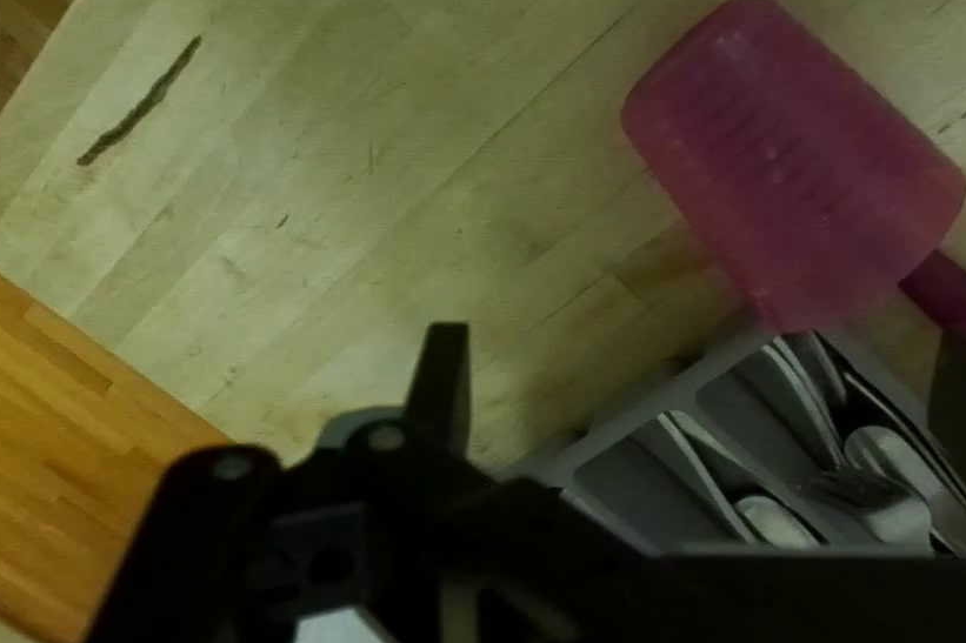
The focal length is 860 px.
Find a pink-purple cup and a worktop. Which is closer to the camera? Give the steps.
Pink-purple cup: pixel (794, 165), depth ≈ 23.4 cm
Worktop: pixel (340, 142), depth ≈ 32.4 cm
Comparison: 23.4 < 32.4
Closer to the camera: pink-purple cup
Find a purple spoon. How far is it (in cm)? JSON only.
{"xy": [952, 295], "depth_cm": 31.2}
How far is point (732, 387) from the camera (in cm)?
33.1
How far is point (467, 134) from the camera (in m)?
0.314
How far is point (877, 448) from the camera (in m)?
0.333
